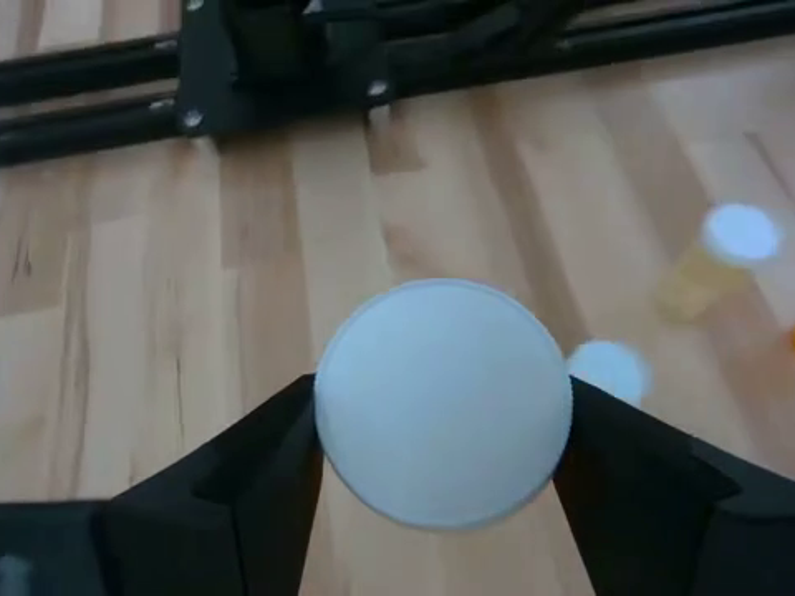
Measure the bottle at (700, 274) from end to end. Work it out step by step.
Physical span ≈ 6.5 cm
Opposite edges: (662, 313), (763, 212)
Apparent span = sqrt((763 - 662)^2 + (313 - 212)^2) = 143 px
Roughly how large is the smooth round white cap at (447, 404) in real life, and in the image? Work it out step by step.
Physical span ≈ 4.4 cm
Opposite edges: (315, 404), (570, 404)
Apparent span = 570 - 315 = 255 px
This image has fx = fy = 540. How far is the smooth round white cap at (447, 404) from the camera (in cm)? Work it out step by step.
Distance from the camera = focal length * physical span / apparent span = 540 * 4.4 / 255 = 9.3 cm
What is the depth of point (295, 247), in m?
0.289
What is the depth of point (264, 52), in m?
0.295
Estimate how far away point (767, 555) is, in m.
0.050
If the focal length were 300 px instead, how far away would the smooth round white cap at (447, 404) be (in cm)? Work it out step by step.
Distance from the camera = focal length * physical span / apparent span = 300 * 4.4 / 255 = 5.2 cm
